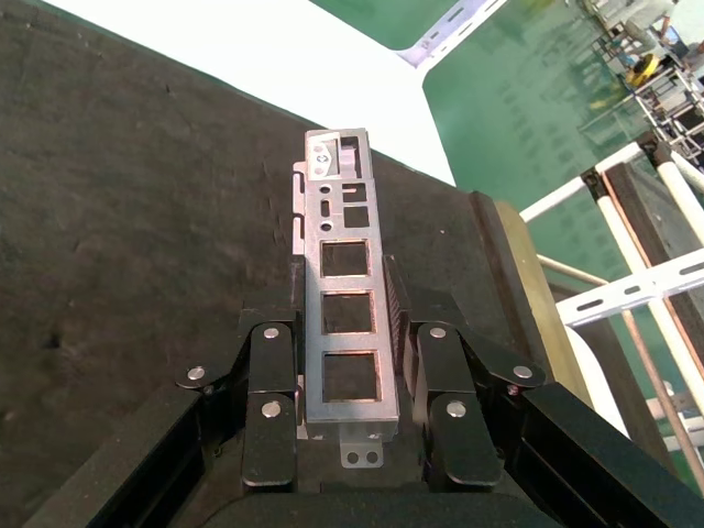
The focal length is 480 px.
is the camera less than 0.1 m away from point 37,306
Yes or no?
no
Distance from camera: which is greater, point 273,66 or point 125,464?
point 273,66
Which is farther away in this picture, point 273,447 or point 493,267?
point 493,267
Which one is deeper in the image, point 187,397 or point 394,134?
point 394,134
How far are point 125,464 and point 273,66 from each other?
0.496 m
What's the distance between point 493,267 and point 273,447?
0.298 m
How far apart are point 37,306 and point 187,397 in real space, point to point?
0.076 m
